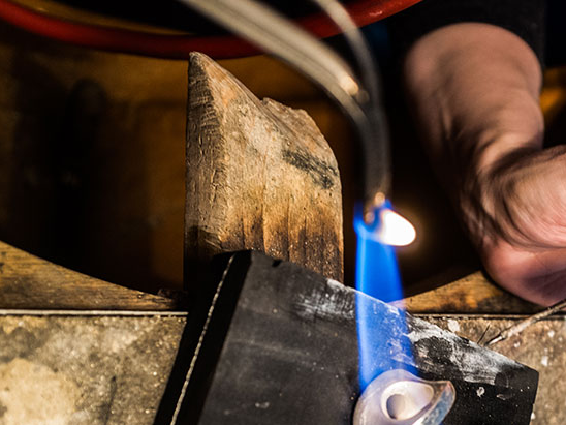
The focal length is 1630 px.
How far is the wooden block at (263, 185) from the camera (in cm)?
58.5
